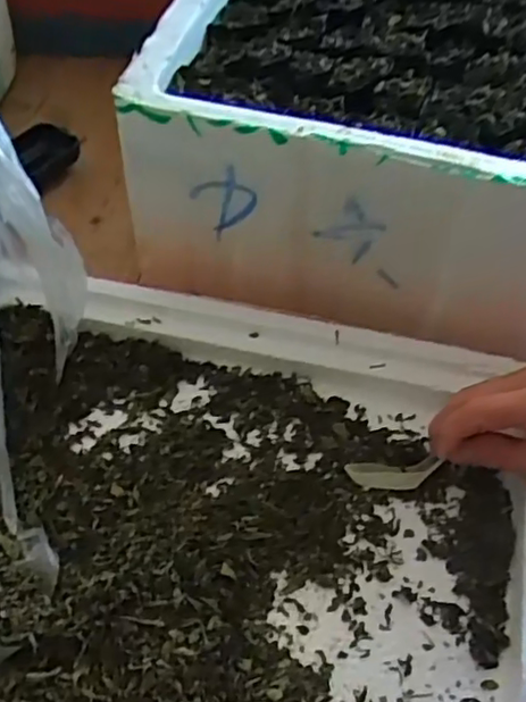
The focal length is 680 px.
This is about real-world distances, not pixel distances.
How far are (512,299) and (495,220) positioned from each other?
0.200 ft

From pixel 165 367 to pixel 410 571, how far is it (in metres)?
0.222

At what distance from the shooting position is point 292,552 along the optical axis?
0.404 m

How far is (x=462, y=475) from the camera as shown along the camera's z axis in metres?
0.451

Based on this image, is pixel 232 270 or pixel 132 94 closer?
pixel 132 94

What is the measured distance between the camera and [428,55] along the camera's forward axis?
0.546 m

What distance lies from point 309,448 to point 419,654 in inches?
5.97

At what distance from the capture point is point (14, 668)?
343mm

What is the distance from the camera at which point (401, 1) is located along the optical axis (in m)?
0.597

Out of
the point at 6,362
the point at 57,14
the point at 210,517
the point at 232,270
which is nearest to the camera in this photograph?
the point at 210,517

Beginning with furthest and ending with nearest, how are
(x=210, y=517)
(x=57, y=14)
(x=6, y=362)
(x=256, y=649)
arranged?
1. (x=57, y=14)
2. (x=6, y=362)
3. (x=210, y=517)
4. (x=256, y=649)

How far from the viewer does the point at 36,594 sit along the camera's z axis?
0.357m

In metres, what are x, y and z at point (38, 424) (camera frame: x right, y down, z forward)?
(-0.149, 0.050, 0.444)

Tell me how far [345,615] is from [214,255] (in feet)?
0.914

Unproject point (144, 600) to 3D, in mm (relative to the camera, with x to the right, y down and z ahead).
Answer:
(-66, 140, 361)

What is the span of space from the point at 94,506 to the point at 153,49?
0.304 m

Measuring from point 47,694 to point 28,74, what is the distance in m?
0.631

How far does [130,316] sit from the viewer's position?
19.59 inches

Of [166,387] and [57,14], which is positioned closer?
[166,387]

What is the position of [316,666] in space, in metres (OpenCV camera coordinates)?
(0.031, 0.179, 0.363)

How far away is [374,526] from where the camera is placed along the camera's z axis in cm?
42.4

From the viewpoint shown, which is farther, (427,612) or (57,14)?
(57,14)

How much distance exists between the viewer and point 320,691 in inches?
13.89
